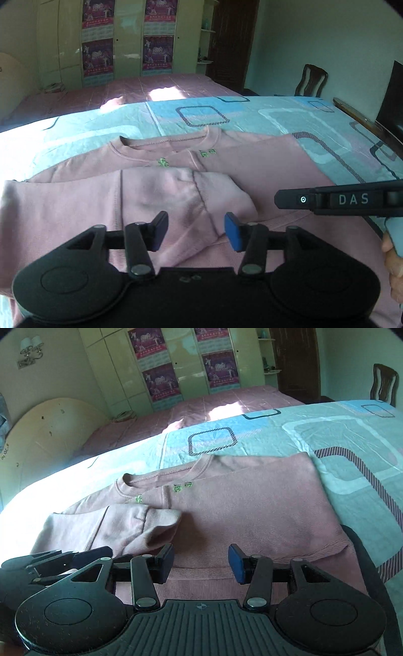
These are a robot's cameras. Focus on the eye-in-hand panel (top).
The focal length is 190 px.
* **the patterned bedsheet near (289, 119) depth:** 44.6 centimetres.
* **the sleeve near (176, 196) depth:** 19.6 centimetres.
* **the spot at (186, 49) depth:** 204.7 centimetres.
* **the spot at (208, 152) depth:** 28.0 centimetres.
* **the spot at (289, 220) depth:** 19.7 centimetres.
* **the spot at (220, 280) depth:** 5.6 centimetres.
